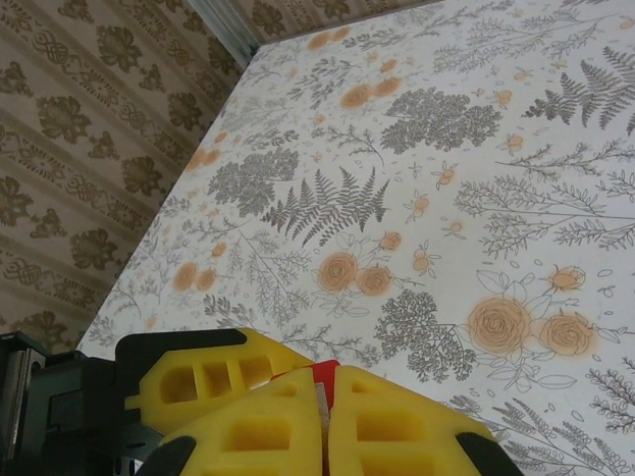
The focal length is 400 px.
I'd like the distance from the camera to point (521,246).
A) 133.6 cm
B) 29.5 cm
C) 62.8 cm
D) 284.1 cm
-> B)
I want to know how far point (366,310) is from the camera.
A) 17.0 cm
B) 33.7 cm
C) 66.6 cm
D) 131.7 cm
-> B)
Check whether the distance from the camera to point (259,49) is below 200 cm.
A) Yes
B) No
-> A)
